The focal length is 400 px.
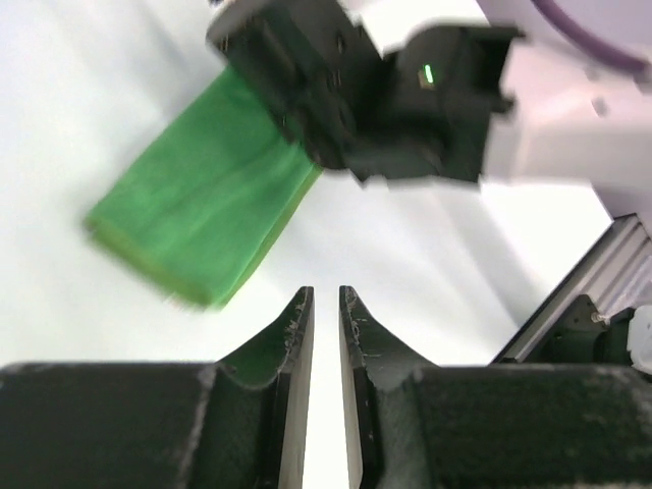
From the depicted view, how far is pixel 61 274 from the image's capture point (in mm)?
330

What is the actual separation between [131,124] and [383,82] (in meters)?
0.262

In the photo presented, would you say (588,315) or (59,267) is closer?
(59,267)

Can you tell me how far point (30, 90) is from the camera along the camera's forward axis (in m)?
0.351

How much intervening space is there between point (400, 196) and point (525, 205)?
216mm

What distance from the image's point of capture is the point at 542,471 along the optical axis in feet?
0.096

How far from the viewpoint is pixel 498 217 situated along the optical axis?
1.800 feet

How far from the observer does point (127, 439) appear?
0.030 meters

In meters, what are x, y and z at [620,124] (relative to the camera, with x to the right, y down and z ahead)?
(0.148, -0.061, 0.200)

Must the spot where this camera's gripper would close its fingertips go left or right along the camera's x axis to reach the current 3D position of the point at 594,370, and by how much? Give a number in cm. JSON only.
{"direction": "right", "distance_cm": 2.5}

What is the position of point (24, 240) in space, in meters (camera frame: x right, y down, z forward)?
(-0.251, -0.003, 0.325)

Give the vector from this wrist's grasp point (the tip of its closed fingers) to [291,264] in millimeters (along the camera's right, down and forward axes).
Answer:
(-37, 2, 263)

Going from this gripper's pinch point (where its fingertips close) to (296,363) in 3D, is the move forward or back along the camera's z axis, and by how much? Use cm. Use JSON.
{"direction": "back", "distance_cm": 6.9}

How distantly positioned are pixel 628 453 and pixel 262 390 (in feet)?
0.108

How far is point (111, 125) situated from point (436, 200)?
37.3 cm

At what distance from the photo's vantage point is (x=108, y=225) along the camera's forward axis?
34.1 centimetres

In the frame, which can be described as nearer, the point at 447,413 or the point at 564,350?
the point at 447,413

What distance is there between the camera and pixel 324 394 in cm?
39.8

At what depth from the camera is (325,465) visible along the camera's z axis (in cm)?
38.3

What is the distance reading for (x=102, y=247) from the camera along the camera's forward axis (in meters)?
0.346

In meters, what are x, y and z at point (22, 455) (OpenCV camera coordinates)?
(-0.023, 0.016, 0.030)

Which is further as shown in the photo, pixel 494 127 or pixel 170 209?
pixel 170 209

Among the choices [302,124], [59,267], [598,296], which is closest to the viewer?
[302,124]

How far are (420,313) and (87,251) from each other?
346 mm

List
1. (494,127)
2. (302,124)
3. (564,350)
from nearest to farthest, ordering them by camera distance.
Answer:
(494,127) < (302,124) < (564,350)

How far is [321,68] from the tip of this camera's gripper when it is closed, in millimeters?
138

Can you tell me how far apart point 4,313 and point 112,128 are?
18.2 centimetres
